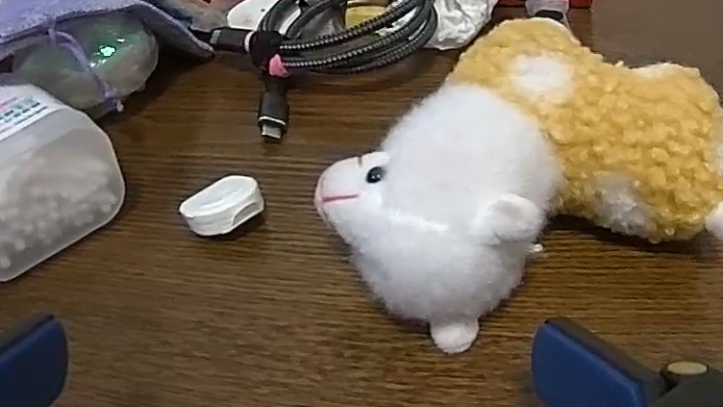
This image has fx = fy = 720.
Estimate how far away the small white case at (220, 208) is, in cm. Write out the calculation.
Real size ≈ 2.8 cm
Endpoints: (188, 228), (259, 186)
Size in pixels = √((259 - 188)² + (228 - 186)²) = 82 px
Distance from the camera = focal length · real size / size in pixels = 720 · 2.8 / 82 = 24.6 cm
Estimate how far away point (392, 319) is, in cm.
21.3
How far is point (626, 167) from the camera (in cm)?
20.1
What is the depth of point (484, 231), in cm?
18.2
